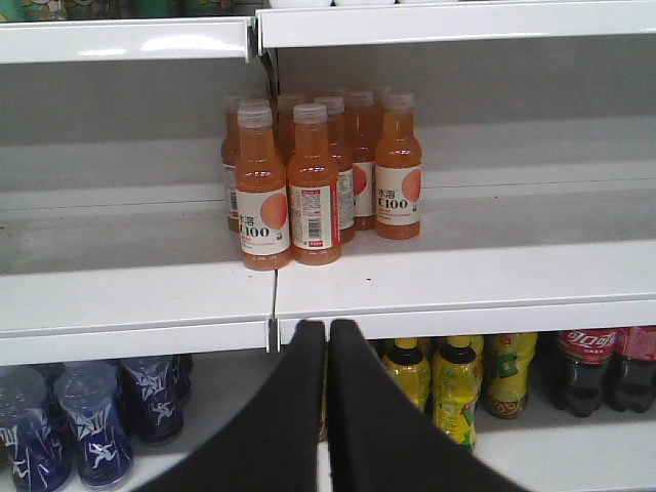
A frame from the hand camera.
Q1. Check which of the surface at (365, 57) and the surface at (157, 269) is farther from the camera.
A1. The surface at (365, 57).

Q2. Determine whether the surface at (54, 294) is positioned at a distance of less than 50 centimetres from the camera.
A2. No.

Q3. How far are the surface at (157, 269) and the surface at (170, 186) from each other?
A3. 21.8 centimetres.

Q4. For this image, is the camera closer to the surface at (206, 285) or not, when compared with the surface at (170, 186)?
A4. Yes.

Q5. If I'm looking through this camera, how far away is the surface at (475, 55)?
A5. 78.4 centimetres.

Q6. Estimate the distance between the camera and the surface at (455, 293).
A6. 57.4 centimetres.

